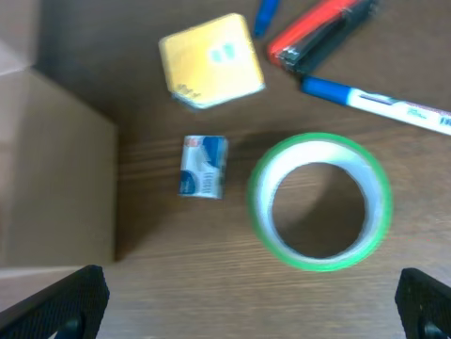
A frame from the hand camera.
1. Determine whether the blue pen at (260,31) or the blue-capped white marker at (438,121) is closer to the camera. Answer in a sentence.
Of the blue pen at (260,31) and the blue-capped white marker at (438,121), the one in front from the camera's view is the blue-capped white marker.
2. In this image, is the tape roll narrower than 15 cm?
yes
